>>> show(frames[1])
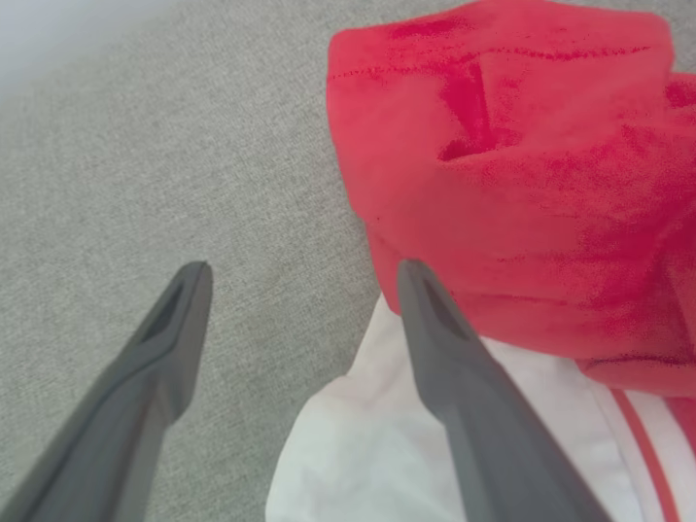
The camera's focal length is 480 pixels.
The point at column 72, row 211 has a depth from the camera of 0.227 m.
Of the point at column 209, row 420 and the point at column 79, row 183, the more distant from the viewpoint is the point at column 79, row 183.
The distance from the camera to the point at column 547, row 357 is 0.155 m.
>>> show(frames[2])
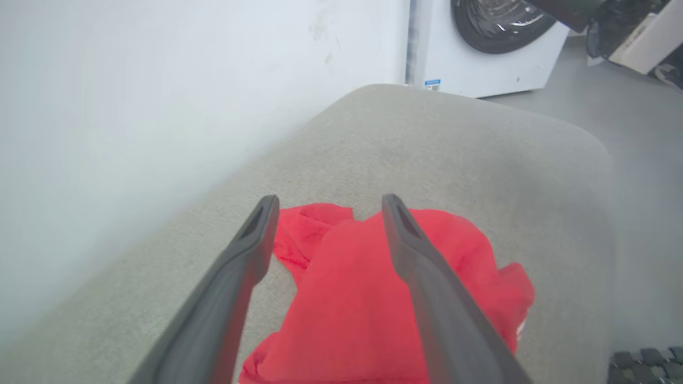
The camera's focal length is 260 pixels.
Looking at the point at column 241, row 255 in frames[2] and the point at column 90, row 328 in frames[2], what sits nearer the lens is the point at column 241, row 255 in frames[2].
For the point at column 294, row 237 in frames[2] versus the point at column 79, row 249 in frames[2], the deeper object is the point at column 79, row 249 in frames[2].
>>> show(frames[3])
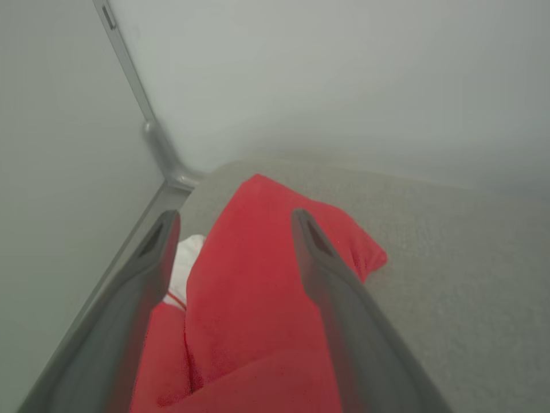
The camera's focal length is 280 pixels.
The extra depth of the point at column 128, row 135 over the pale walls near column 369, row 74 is 0.110 m.
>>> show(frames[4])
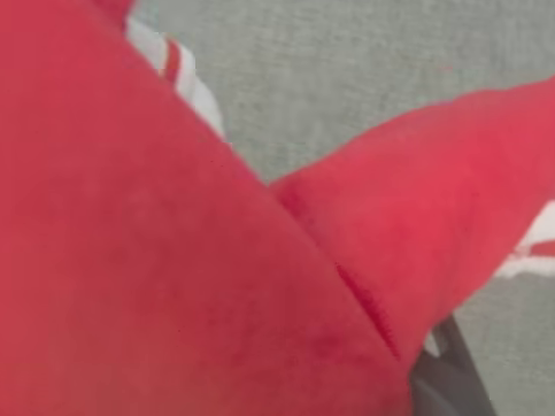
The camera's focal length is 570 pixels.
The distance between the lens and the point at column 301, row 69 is 0.204 m.
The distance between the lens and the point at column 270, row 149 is 0.196 m.
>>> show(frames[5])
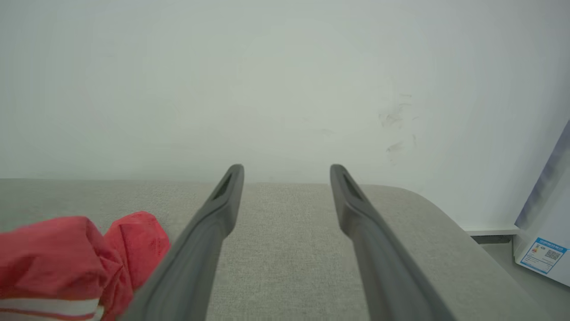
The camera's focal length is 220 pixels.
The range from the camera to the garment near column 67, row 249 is 0.160 m.
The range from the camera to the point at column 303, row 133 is 0.599 m.
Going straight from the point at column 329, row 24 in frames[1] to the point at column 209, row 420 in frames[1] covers 0.196 m.
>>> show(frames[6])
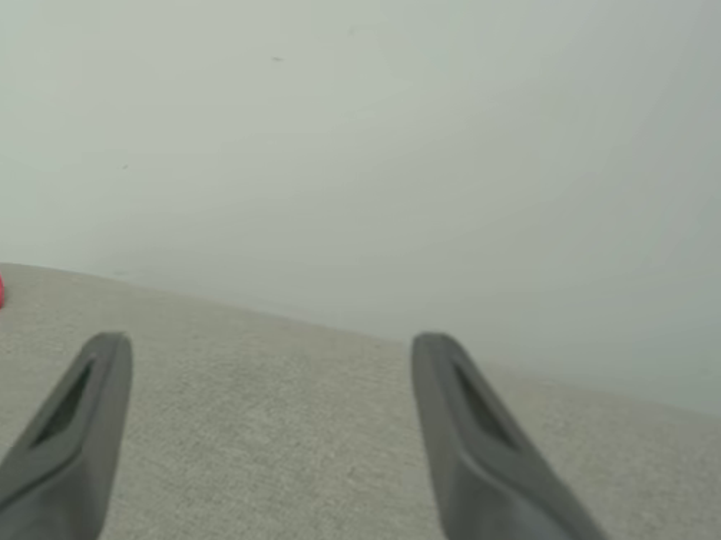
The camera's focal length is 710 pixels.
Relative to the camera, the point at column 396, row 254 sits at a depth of 0.659 m.
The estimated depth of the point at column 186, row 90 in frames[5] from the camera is 0.556 m.
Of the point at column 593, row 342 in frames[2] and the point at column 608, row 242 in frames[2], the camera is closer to the point at column 593, row 342 in frames[2].
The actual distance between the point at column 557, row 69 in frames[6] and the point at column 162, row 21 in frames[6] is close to 0.384 m.
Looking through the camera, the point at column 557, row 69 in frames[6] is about 0.555 m away.
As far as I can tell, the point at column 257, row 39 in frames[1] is 0.245 m from the camera.
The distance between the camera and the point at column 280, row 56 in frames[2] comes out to 0.591 m.
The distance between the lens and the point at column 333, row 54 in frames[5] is 0.526 m.
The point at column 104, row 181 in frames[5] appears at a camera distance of 0.448 m.
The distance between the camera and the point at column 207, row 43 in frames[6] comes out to 0.678 m.
